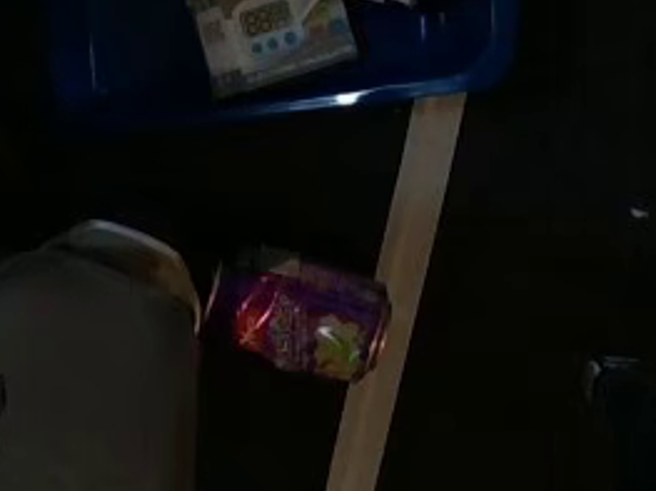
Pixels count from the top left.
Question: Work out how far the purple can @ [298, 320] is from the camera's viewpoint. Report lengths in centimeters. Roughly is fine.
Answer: Roughly 58 centimeters from the viewpoint.

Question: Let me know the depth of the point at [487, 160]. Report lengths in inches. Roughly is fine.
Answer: I'd say 25 inches.

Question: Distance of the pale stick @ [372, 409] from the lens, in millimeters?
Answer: It's roughly 647 millimeters from the lens.

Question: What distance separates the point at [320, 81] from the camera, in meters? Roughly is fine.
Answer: Approximately 0.59 meters.

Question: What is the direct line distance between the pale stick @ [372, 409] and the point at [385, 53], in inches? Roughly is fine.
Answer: Roughly 9 inches in a straight line.

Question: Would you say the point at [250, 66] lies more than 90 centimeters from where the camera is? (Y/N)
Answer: N.

